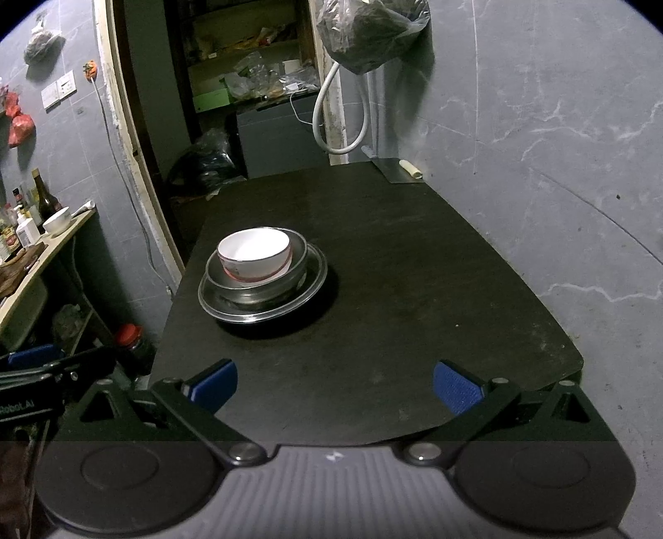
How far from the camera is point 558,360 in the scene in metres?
0.258

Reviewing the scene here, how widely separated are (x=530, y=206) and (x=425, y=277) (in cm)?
17.0

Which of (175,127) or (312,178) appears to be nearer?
(312,178)

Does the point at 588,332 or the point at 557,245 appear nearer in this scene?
the point at 588,332

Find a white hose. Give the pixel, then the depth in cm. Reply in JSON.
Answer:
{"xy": [317, 117], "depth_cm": 77.5}

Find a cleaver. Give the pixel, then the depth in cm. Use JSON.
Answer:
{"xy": [400, 171], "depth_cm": 68.0}

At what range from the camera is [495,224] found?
1.367 feet

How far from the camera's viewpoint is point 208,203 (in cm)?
178.3

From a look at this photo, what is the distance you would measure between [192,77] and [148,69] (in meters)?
0.341

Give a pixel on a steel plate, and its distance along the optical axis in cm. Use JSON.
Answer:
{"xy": [320, 283], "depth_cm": 34.9}

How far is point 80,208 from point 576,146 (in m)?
1.375

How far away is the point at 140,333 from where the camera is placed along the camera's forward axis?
1140mm

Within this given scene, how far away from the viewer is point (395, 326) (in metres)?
0.327

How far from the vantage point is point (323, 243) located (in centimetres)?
46.8

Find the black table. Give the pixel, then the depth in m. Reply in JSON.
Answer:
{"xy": [414, 290], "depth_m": 0.368}

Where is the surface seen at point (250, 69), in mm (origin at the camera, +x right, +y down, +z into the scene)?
(-589, -1467, 1611)

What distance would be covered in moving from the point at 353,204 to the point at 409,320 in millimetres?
311

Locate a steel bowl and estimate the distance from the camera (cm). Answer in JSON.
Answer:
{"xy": [296, 271], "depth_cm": 33.6}

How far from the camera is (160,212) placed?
101.0cm

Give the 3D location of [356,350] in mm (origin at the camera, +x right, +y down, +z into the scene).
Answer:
(18, 63, 306)

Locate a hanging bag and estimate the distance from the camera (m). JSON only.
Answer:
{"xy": [368, 28], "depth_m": 0.406}

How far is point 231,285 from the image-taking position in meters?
0.333

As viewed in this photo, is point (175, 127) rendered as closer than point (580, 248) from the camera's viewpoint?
No
